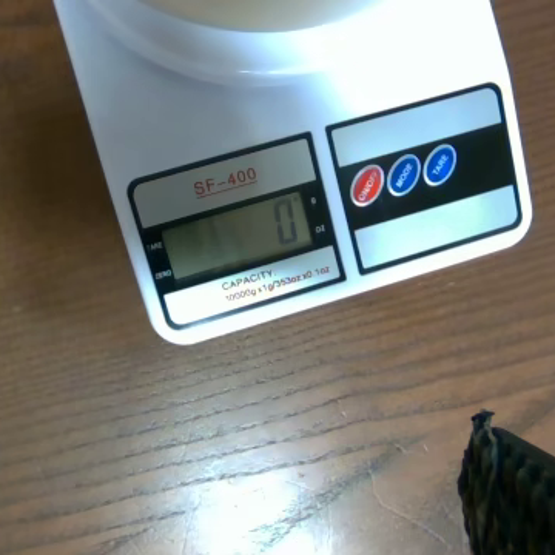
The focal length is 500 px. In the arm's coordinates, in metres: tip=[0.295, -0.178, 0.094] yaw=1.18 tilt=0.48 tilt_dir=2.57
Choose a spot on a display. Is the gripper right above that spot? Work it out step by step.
Display: pixel (232, 239)
Where the gripper would land: (200, 368)
Error right in the picture ≈ 0.010 m
Error up in the picture ≈ 0.049 m
Picture right, in the arm's axes = (cos(yaw), sin(yaw)) = (cos(1.18), sin(1.18)) = (0.381, 0.925)
Picture up, in the arm's axes = (-sin(yaw), cos(yaw)) = (-0.925, 0.381)
Move = error right × picture right + error up × picture up = 0.010 × (0.381, 0.925) + 0.049 × (-0.925, 0.381) = (-0.042, 0.028) m
New position = tip + move = (0.295, -0.178) + (-0.042, 0.028) = (0.253, -0.150) m
Distance to move = √((-0.042)² + 0.028²) = 0.050 m
Lined up (within 0.02 m)? 0.050 ≥ 0.02, so no
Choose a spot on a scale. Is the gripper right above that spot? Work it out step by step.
Scale: pixel (310, 147)
Where the gripper would land: (200, 368)
Error right in the picture ≈ 0.037 m
Error up in the picture ≈ 0.082 m
Picture right, in the arm's axes = (cos(yaw), sin(yaw)) = (cos(1.18), sin(1.18)) = (0.381, 0.925)
Picture up, in the arm's axes = (-sin(yaw), cos(yaw)) = (-0.925, 0.381)
Move = error right × picture right + error up × picture up = 0.037 × (0.381, 0.925) + 0.082 × (-0.925, 0.381) = (-0.062, 0.065) m
New position = tip + move = (0.295, -0.178) + (-0.062, 0.065) = (0.233, -0.113) m
Distance to move = √((-0.062)² + 0.065²) = 0.090 m
Lined up (within 0.02 m)? 0.090 ≥ 0.02, so no
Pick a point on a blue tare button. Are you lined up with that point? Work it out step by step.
Blue tare button: pixel (403, 176)
Where the gripper would land: (200, 368)
Error right in the picture ≈ 0.072 m
Error up in the picture ≈ 0.074 m
Picture right, in the arm's axes = (cos(yaw), sin(yaw)) = (cos(1.18), sin(1.18)) = (0.381, 0.925)
Picture up, in the arm's axes = (-sin(yaw), cos(yaw)) = (-0.925, 0.381)
Move = error right × picture right + error up × picture up = 0.072 × (0.381, 0.925) + 0.074 × (-0.925, 0.381) = (-0.041, 0.095) m
New position = tip + move = (0.295, -0.178) + (-0.041, 0.095) = (0.254, -0.083) m
Distance to move = √((-0.041)² + 0.095²) = 0.103 m
Lined up (within 0.02 m)? 0.103 ≥ 0.02, so no
